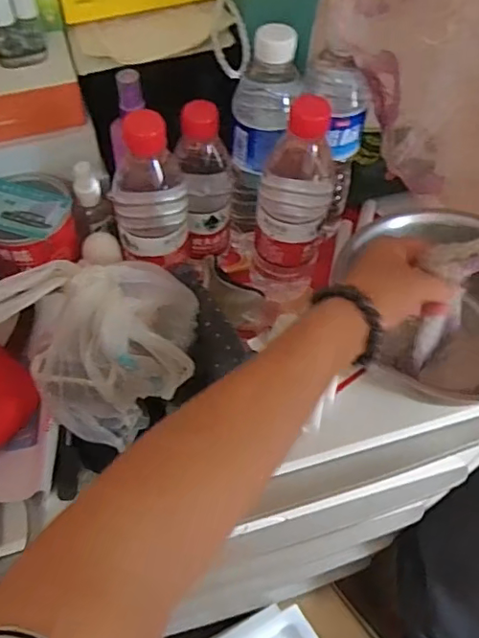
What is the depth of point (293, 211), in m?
0.470
